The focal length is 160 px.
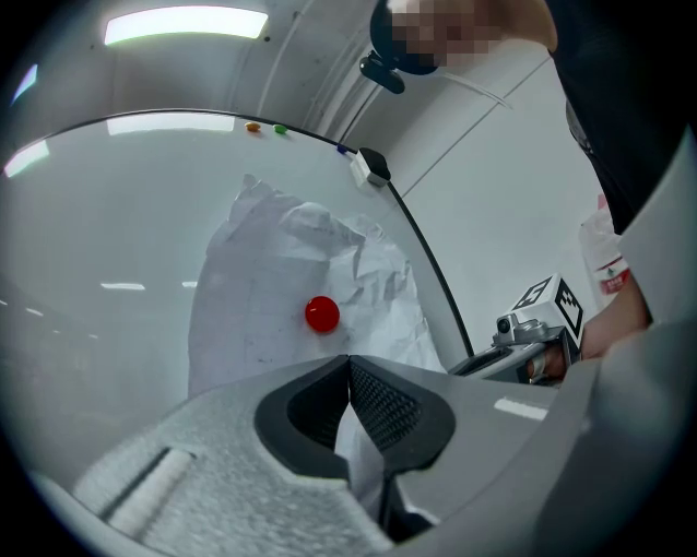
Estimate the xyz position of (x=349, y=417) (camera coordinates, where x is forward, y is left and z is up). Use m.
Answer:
(0.111, 0.000, -0.113)

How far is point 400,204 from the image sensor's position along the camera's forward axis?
1.157 feet

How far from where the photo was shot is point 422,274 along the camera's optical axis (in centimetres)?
26.1

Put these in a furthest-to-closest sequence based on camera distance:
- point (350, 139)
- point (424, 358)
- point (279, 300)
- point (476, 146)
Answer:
1. point (350, 139)
2. point (476, 146)
3. point (424, 358)
4. point (279, 300)

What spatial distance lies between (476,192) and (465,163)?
0.233 meters

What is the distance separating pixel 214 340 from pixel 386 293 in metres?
0.161

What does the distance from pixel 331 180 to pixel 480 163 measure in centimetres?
108.5

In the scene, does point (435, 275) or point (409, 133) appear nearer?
point (435, 275)

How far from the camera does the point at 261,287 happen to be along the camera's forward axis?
11.8 cm

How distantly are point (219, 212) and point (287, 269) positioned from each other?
9.3 cm

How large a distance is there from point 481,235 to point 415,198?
1.882ft

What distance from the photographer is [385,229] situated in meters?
0.263

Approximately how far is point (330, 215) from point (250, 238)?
100mm

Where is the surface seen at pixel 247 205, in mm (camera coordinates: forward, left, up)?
(137, 98, 70)

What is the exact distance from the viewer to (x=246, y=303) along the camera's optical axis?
10.7 cm

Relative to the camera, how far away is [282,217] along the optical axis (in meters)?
0.153

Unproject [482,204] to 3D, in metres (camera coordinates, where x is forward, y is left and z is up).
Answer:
(0.744, -0.768, 0.422)

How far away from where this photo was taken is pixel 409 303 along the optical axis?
0.609 feet

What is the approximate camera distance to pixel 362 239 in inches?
8.23

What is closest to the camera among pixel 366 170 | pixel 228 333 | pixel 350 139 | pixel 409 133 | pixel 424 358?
pixel 228 333

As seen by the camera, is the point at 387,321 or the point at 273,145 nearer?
the point at 387,321

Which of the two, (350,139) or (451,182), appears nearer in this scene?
(451,182)

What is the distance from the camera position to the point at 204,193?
0.129m
